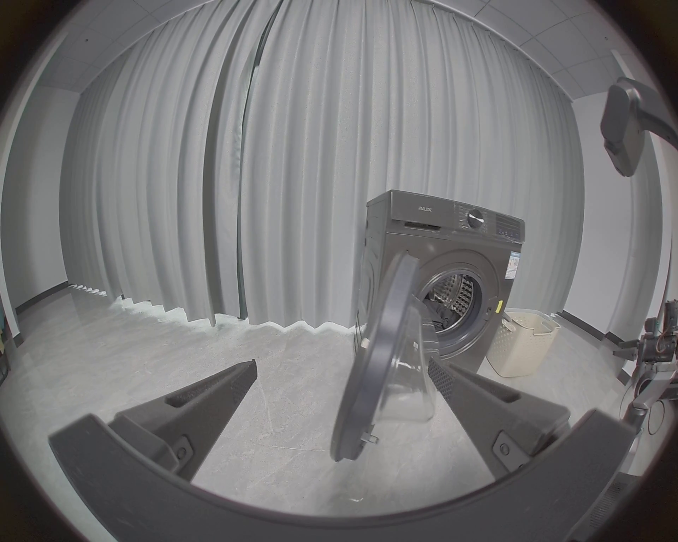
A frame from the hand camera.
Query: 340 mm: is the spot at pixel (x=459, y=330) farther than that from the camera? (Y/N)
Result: Y.
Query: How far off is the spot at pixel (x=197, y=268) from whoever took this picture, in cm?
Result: Roughly 91.0 cm.
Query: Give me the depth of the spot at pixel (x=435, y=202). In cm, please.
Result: The depth is 48.9 cm.
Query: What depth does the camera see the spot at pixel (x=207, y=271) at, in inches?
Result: I'd estimate 37.9 in.
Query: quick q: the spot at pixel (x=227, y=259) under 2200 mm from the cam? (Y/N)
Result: Y.
